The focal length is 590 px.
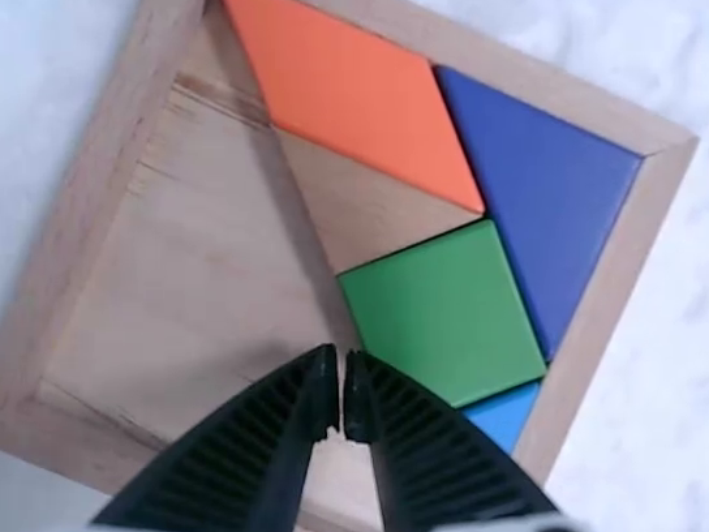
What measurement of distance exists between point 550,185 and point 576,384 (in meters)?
0.043

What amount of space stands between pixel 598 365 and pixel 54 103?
0.446ft

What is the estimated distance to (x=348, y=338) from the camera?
133mm

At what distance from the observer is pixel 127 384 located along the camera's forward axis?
132mm

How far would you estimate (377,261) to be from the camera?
12.6cm

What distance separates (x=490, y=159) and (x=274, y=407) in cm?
6.7

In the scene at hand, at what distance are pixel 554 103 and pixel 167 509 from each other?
0.347ft

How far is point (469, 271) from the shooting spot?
0.126 m

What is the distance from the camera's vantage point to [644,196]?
0.128 m

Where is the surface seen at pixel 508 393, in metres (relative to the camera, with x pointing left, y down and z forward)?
(-0.033, 0.027, 0.128)

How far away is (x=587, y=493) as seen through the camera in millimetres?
139

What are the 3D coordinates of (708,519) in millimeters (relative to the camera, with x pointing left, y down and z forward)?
(-84, 60, 141)

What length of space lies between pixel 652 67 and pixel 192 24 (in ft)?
0.333

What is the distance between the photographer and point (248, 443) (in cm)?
9.7

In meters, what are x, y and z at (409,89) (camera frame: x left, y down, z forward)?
(-0.012, -0.037, 0.125)

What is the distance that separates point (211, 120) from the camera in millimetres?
130

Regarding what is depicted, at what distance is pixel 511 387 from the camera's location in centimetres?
12.8

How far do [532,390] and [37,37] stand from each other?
0.133 metres
